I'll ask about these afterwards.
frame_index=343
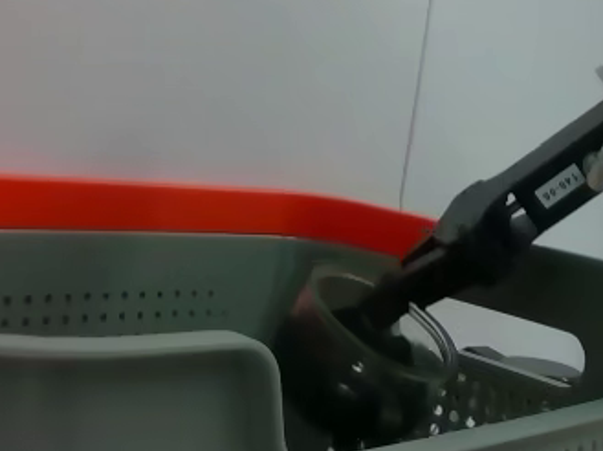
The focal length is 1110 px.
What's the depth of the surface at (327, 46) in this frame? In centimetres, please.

62.4 centimetres

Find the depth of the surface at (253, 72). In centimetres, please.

59.1 centimetres

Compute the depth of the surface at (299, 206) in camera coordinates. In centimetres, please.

60.8 centimetres

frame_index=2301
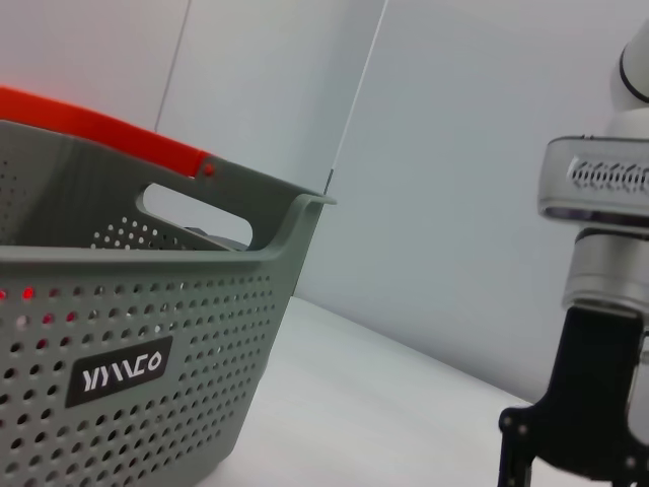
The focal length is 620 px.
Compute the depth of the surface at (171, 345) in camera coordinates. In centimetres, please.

29.8 centimetres

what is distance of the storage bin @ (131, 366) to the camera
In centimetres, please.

27.6 centimetres

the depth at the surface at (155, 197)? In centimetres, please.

66.6 centimetres

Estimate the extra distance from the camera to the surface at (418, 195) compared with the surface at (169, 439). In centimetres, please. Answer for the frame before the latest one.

45.6 centimetres

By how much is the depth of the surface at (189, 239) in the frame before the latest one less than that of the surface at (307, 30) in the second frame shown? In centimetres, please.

19.8 centimetres

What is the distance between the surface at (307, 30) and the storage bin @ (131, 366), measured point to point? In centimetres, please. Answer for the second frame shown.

58.9 centimetres

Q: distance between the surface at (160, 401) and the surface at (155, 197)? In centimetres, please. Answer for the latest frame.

39.5 centimetres

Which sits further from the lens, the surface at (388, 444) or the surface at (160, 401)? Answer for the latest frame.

the surface at (388, 444)

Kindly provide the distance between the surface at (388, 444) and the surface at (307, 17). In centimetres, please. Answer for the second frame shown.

50.5 centimetres

